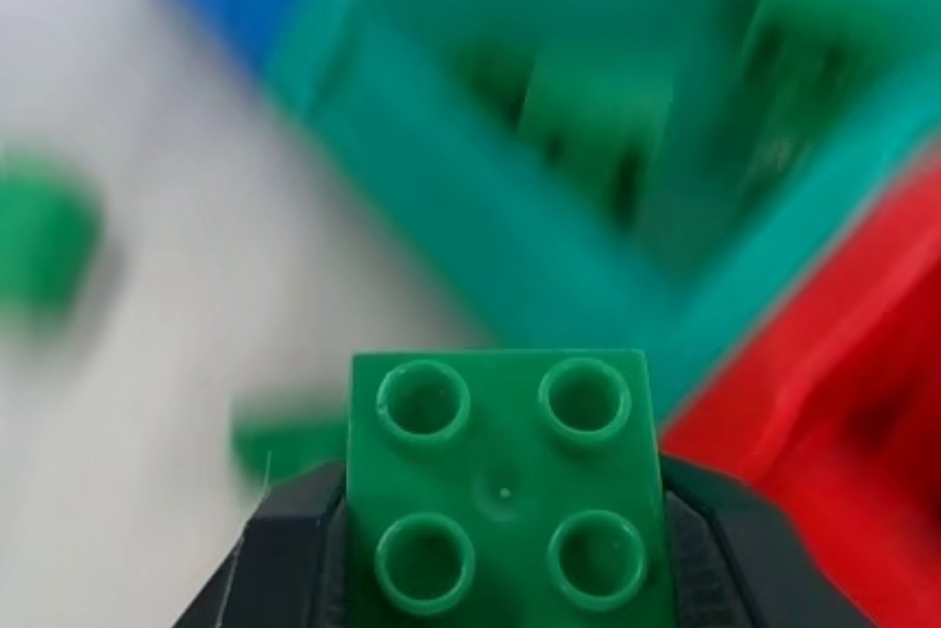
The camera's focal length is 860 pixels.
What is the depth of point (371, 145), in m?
0.177
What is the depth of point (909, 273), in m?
0.118
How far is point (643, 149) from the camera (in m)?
0.197
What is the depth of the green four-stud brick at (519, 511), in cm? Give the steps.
Real size: about 3.2 cm
Edge pixels: (348, 515), (662, 508)
Size in pixels = sqrt((662 - 348)^2 + (515 - 508)^2) = 314 px
Distance from the camera = focal length * real size / size in pixels = 860 * 3.2 / 314 = 8.8 cm
